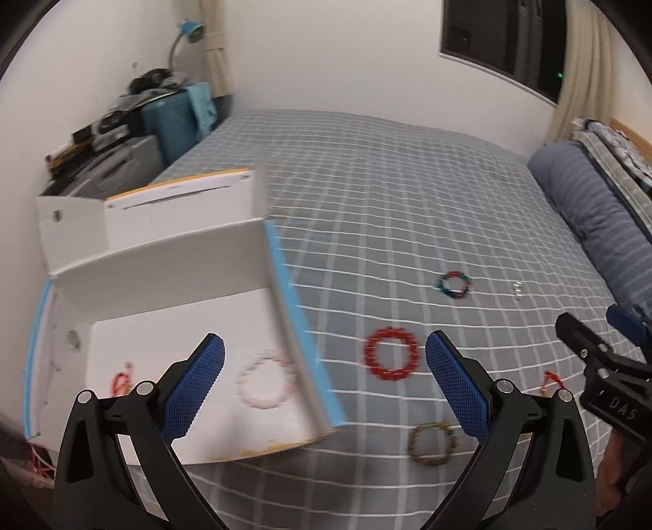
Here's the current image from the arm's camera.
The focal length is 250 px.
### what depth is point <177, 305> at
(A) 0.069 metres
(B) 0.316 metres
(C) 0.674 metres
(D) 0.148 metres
(B) 0.316 metres

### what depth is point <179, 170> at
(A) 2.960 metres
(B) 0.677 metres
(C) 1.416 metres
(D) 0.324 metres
(B) 0.677 metres

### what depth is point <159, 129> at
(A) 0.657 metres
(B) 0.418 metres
(A) 0.657 metres

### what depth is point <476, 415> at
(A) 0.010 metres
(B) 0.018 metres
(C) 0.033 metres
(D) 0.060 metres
(D) 0.060 metres

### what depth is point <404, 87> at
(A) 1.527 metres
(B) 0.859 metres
(B) 0.859 metres

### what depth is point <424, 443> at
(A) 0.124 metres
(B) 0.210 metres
(B) 0.210 metres

